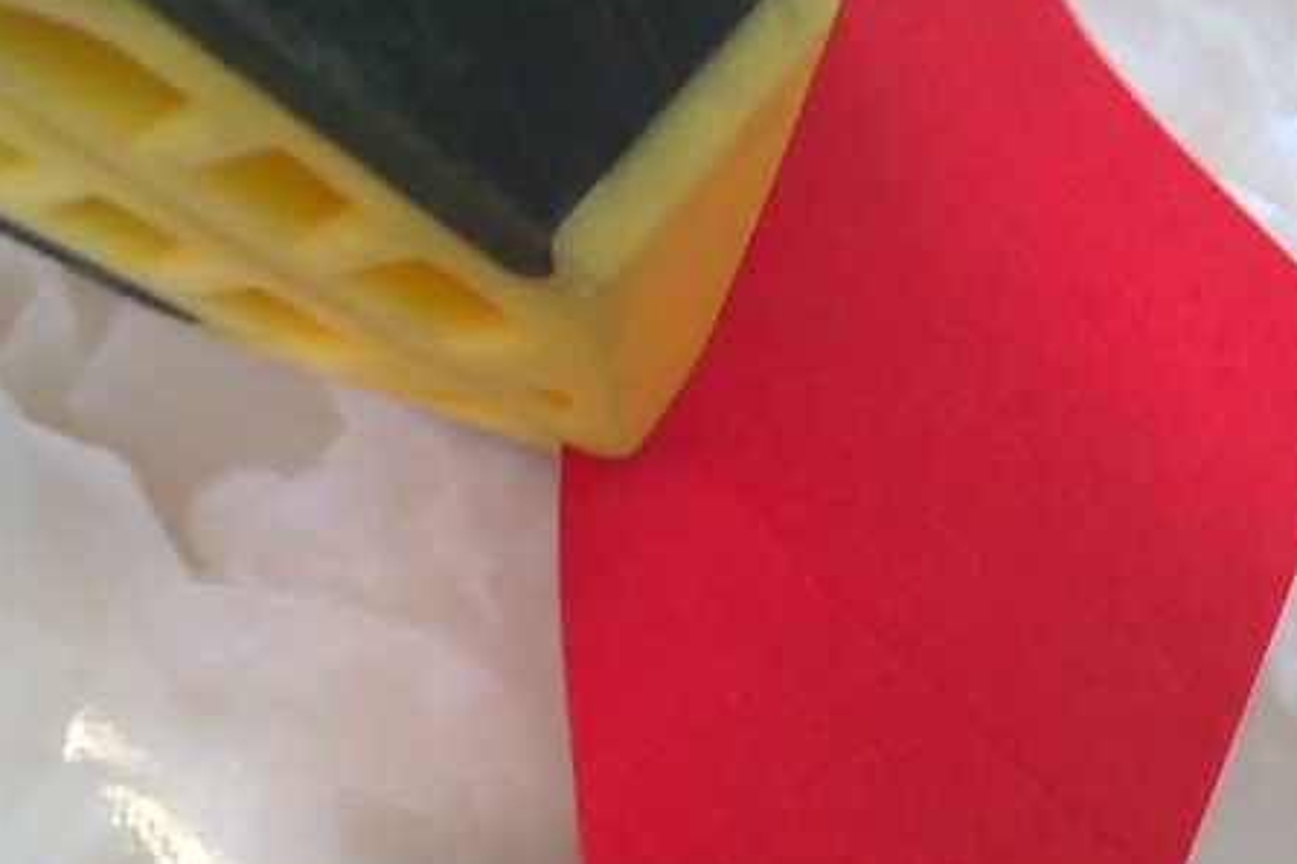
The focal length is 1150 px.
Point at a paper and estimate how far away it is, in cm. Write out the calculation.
Location: (969, 560)
Endpoints: (561, 464), (1258, 671)
Size in pixels = √((1258 − 561)² + (671 − 464)²) = 727 px
Real size ≈ 9.6 cm
Distance from the camera = focal length × real size / size in pixels = 1150 × 9.6 / 727 = 15.2 cm
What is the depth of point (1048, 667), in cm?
14.2
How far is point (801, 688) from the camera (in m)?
0.132
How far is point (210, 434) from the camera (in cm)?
12.7
